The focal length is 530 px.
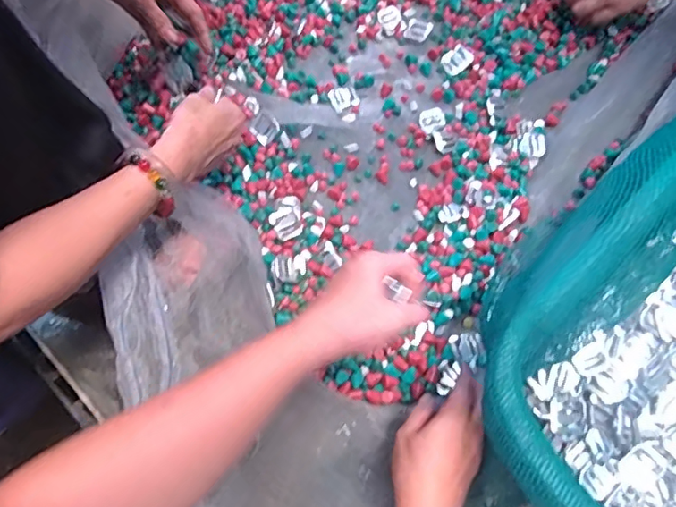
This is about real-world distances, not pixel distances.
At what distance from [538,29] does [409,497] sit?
22.93 inches

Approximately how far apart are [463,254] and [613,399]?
0.203 meters

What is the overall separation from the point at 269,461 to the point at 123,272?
8.83 inches

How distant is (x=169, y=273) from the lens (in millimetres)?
532

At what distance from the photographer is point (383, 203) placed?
616 millimetres

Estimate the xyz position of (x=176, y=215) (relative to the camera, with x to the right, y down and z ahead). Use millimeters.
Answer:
(-167, -38, 546)

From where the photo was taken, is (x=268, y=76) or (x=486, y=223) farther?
(x=268, y=76)

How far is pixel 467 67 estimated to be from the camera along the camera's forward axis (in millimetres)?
676

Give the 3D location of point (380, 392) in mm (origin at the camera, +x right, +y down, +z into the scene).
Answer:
(42, 139, 523)

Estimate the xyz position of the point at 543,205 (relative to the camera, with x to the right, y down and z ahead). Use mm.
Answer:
(236, -55, 613)

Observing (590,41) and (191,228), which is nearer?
(191,228)

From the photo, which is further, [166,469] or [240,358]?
[240,358]

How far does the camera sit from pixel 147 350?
1.551 feet

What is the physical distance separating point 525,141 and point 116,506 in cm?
56.0

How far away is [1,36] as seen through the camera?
1.015ft

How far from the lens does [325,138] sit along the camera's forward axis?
2.144 feet

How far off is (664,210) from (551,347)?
163mm

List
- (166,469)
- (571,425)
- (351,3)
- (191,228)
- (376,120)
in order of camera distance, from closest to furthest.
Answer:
(166,469) → (571,425) → (191,228) → (376,120) → (351,3)

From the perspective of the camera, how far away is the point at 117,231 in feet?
1.336

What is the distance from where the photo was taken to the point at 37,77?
0.340 m

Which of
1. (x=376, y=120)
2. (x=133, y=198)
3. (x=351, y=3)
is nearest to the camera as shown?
(x=133, y=198)

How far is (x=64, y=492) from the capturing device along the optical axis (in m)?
0.282

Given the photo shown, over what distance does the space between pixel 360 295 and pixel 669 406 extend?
1.098 feet
